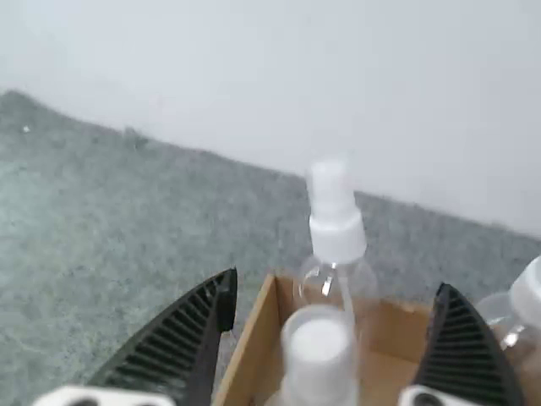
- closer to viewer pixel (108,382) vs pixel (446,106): pixel (108,382)
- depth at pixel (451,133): 38.8 cm
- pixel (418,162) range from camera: 42.2 cm
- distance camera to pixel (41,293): 38.1 cm
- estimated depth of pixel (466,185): 41.6 cm
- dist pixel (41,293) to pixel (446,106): 44.1 cm
